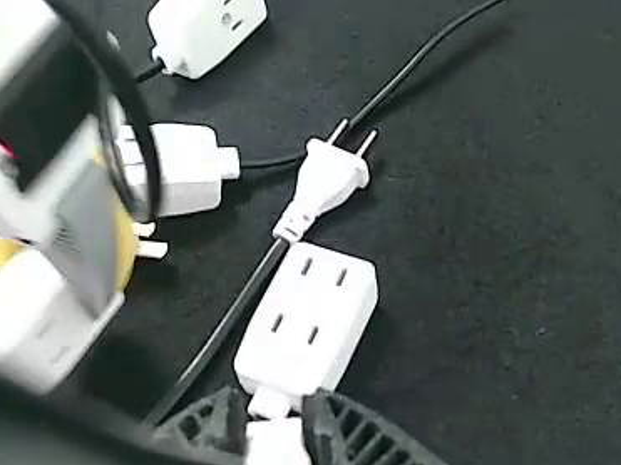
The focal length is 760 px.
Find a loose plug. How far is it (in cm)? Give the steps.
Location: (327, 176)
Opposite edges: (298, 172), (352, 193)
Apparent size = √((352 − 298)² + (193 − 172)²) = 58 px
Actual size ≈ 2.1 cm
Distance from the camera = focal length × actual size / apparent size = 760 × 2.1 / 58 = 27.5 cm
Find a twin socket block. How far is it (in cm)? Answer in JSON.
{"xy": [310, 315], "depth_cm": 22.8}
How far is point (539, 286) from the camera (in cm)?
24.7
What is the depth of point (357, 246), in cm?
26.2
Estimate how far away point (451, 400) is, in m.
0.230
